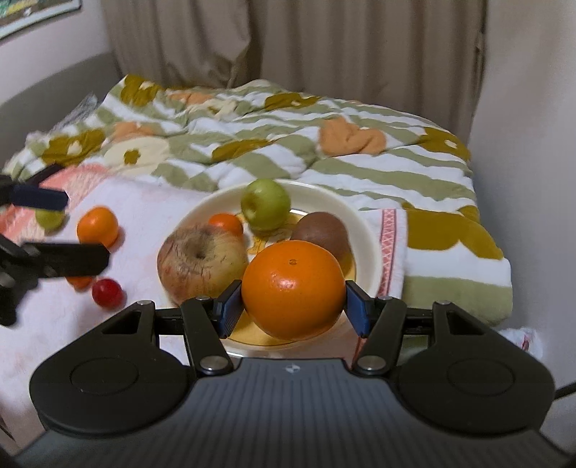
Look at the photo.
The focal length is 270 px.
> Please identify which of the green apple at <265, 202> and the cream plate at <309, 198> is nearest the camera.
It's the green apple.
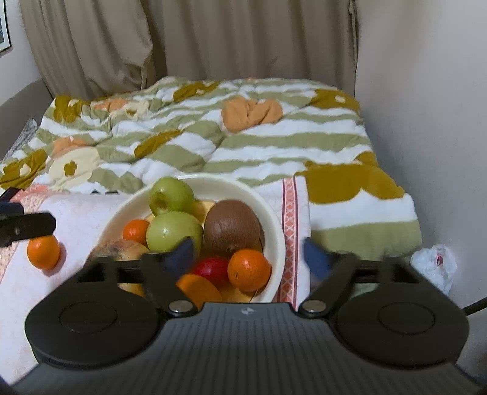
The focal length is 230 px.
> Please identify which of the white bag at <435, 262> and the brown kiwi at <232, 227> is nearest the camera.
It's the brown kiwi.
